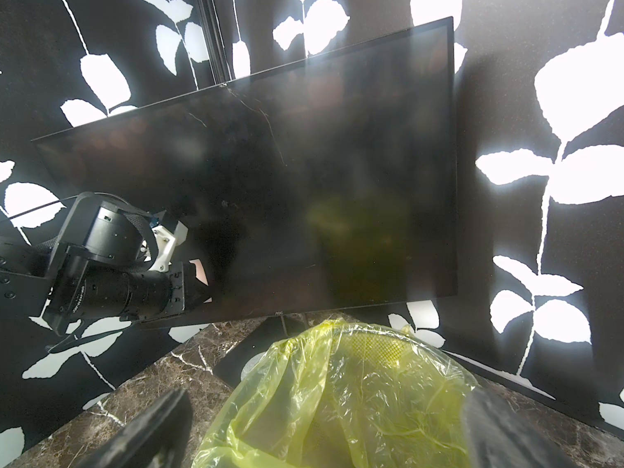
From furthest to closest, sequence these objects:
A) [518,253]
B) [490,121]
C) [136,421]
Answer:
1. [518,253]
2. [490,121]
3. [136,421]

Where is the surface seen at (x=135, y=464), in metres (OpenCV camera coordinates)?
(-0.044, 0.053, 0.069)

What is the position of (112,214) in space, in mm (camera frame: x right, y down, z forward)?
(-200, -18, 289)

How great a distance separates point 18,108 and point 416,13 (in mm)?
688

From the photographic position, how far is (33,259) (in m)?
0.268

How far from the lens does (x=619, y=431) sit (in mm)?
403

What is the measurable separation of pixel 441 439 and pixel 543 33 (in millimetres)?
453

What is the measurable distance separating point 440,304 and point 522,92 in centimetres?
38.4

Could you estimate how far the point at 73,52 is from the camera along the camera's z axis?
0.561m

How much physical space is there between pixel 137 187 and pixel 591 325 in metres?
0.722

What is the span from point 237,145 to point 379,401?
1.171 feet

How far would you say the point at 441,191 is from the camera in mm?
379

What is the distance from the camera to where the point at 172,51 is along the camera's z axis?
68.6 centimetres

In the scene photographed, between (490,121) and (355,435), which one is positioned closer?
(355,435)

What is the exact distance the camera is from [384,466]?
31.6cm

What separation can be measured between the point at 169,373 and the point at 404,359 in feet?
1.963

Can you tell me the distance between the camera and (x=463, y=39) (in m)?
0.394

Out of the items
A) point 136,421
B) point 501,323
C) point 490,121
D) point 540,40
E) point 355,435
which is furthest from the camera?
point 501,323

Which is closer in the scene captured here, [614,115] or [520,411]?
[614,115]

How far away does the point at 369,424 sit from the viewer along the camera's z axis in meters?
0.315

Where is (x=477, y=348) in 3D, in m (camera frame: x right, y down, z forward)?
(0.344, 0.222, 0.552)

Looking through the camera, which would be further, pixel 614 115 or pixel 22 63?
pixel 22 63

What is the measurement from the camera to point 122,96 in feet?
2.056
